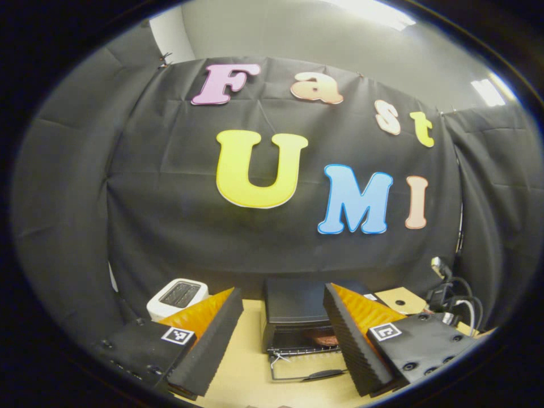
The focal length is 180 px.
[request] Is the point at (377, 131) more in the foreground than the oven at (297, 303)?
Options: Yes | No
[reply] No
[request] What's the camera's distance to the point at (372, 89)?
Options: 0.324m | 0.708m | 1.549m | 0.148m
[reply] 0.708m
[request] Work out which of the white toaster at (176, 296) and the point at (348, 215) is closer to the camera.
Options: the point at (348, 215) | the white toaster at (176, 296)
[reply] the white toaster at (176, 296)
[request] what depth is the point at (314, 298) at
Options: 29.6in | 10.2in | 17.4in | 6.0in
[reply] 17.4in
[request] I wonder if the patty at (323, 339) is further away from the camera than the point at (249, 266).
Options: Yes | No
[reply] No
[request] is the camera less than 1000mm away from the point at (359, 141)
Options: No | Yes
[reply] Yes
